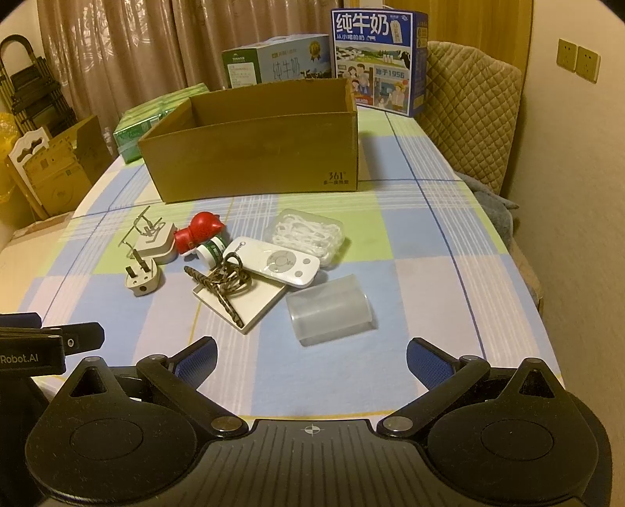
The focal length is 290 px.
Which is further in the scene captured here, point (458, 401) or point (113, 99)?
point (113, 99)

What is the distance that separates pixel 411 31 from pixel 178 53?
134.8 cm

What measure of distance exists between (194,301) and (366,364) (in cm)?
20.2

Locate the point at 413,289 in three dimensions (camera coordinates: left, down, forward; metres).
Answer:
(-0.110, 0.021, 0.304)

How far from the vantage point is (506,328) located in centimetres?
25.6

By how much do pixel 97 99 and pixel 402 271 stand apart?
2.053 metres

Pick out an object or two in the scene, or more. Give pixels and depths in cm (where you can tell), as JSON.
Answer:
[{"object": "clear plastic container", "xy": [330, 314]}, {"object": "open cardboard box", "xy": [254, 152], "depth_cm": 38.3}, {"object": "white remote", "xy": [274, 265], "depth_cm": 31.0}, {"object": "grey plug", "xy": [141, 279], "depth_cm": 32.1}, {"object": "red toy", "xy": [199, 232], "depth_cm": 34.9}, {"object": "quilted chair", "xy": [469, 113], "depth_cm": 68.1}]

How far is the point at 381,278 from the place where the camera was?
31.9cm

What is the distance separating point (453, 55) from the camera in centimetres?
57.1

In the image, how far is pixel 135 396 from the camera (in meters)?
0.075

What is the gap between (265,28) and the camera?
43.85 inches

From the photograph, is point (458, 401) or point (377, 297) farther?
point (377, 297)

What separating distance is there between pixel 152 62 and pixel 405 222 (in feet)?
5.638

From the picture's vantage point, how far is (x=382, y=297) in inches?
11.87

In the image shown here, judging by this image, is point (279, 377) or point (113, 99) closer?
point (279, 377)

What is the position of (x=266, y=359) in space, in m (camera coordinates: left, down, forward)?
(0.043, 0.084, 0.266)

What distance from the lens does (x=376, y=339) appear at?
0.887 feet

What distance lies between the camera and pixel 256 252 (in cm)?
32.6
